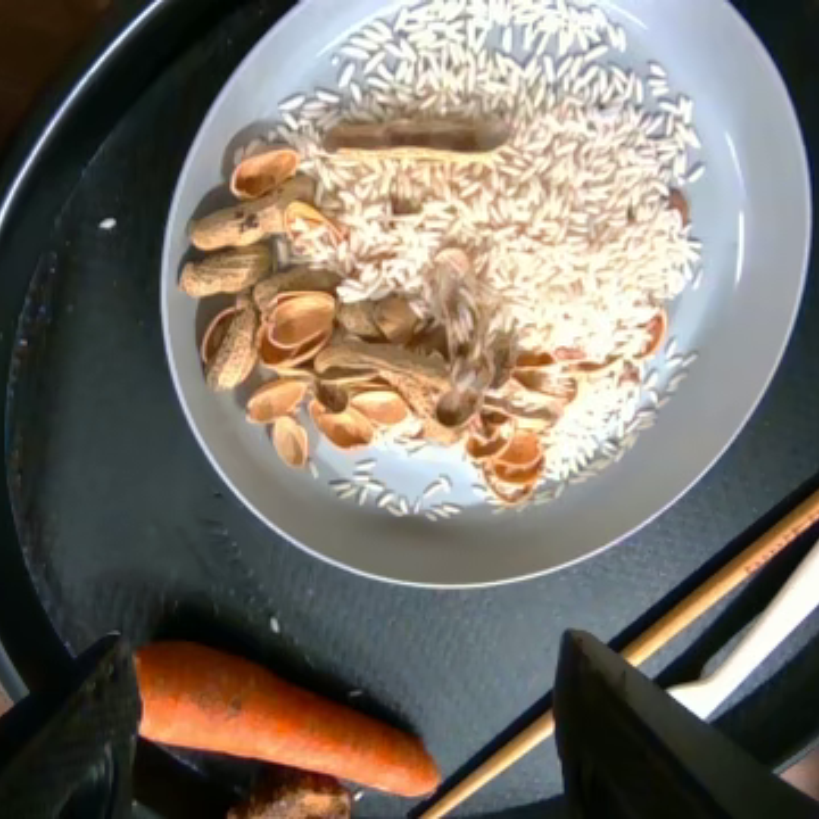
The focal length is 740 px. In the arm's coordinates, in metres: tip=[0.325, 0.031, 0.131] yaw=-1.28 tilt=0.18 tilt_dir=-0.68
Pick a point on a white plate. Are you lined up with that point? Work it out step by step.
White plate: at (474, 549)
Spot straight below the gripper: (284, 377)
Error right in the image ~ 0.062 m
Error up in the image ~ -0.065 m
Image right, in the arm's axes = (cos(yaw), sin(yaw)) = (cos(-1.28), sin(-1.28)) = (0.287, -0.958)
Image up, in the arm's axes = (-sin(yaw), cos(yaw)) = (0.958, 0.287)
Move = error right * image right + error up * image up = 0.062 * (0.287, -0.958) + (-0.065) * (0.958, 0.287) = (-0.044, -0.078) m
Goal = tip + move = (0.325, 0.031) + (-0.044, -0.078) = (0.281, -0.047) m
Length of the move = sqrt((-0.044)**2 + (-0.078)**2) = 0.090 m
Lined up (within 0.02 m)? 0.090 >= 0.02, so no
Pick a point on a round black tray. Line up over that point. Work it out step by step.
Round black tray: at (101, 538)
Spot straight below the gripper: (284, 377)
Error right in the image ~ -0.059 m
Error up in the image ~ -0.053 m
Image right, in the arm's axes = (cos(yaw), sin(yaw)) = (cos(-1.28), sin(-1.28)) = (0.287, -0.958)
Image up, in the arm's axes = (-sin(yaw), cos(yaw)) = (0.958, 0.287)
Move = error right * image right + error up * image up = -0.059 * (0.287, -0.958) + (-0.053) * (0.958, 0.287) = (-0.068, 0.041) m
Goal = tip + move = (0.325, 0.031) + (-0.068, 0.041) = (0.257, 0.072) m
Length of the move = sqrt((-0.068)**2 + 0.041**2) = 0.079 m
Lined up to begin with (within 0.02 m)? 0.079 >= 0.02, so no
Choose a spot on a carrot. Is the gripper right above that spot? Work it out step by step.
Carrot: at (221, 708)
Spot straight below the gripper: (284, 377)
Error right in the image ~ -0.024 m
Error up in the image ~ -0.104 m
Image right, in the arm's axes = (cos(yaw), sin(yaw)) = (cos(-1.28), sin(-1.28)) = (0.287, -0.958)
Image up, in the arm's axes = (-sin(yaw), cos(yaw)) = (0.958, 0.287)
Move = error right * image right + error up * image up = -0.024 * (0.287, -0.958) + (-0.104) * (0.958, 0.287) = (-0.107, -0.007) m
Goal = tip + move = (0.325, 0.031) + (-0.107, -0.007) = (0.218, 0.024) m
Length of the move = sqrt((-0.107)**2 + (-0.007)**2) = 0.107 m
Lined up (within 0.02 m)? 0.107 >= 0.02, so no
